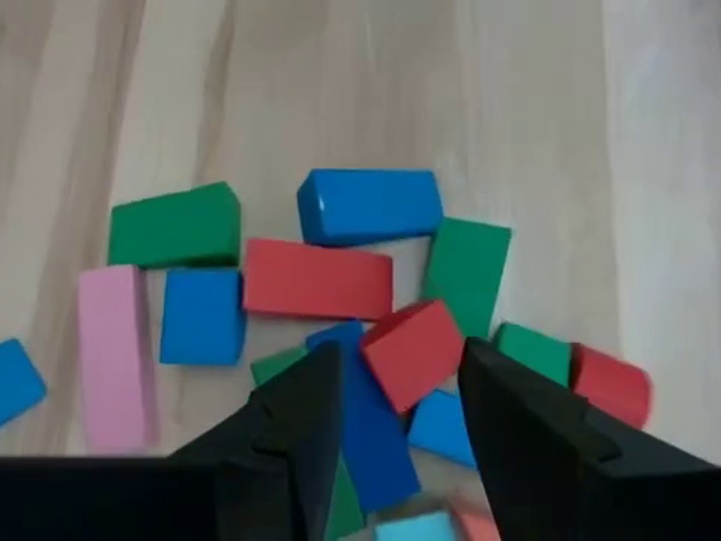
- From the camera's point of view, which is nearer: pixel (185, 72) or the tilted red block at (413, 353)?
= tilted red block at (413, 353)
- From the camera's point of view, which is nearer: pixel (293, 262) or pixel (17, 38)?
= pixel (293, 262)
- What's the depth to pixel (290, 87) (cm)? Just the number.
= 23.8
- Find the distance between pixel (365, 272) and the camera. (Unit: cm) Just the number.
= 21.1
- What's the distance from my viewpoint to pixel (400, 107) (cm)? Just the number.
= 23.7
